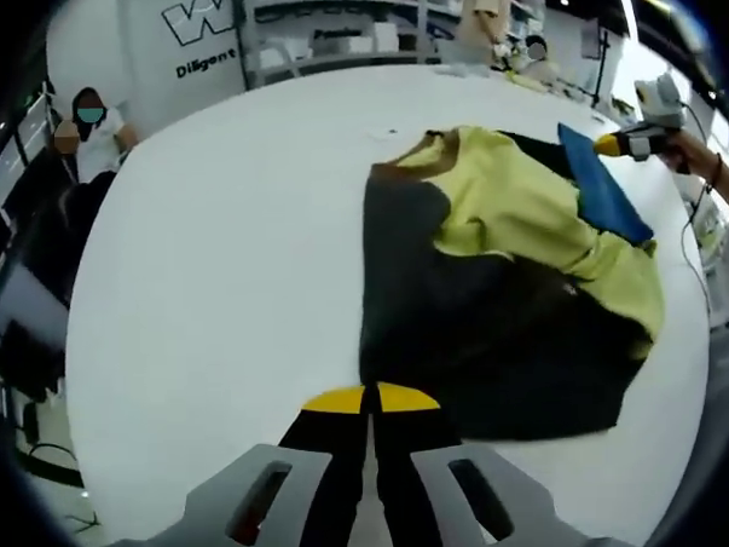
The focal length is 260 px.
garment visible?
Yes.
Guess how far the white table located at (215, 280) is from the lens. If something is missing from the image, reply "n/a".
6.6 inches.
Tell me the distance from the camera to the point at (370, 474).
3.8 inches, roughly.
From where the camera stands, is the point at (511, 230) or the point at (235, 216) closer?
Looks like the point at (511, 230).
